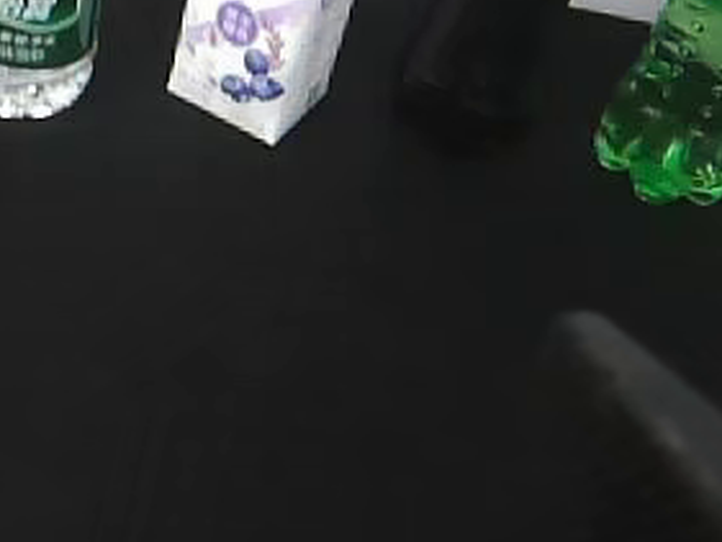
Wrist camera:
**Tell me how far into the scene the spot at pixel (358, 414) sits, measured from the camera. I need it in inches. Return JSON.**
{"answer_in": 16}

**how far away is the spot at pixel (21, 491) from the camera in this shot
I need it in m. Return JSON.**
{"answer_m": 0.36}

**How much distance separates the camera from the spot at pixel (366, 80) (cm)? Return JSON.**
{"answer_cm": 55}

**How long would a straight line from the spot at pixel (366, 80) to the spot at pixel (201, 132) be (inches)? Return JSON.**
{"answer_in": 4}

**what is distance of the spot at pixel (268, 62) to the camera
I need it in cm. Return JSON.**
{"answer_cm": 49}

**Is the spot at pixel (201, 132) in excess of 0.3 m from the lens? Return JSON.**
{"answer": true}

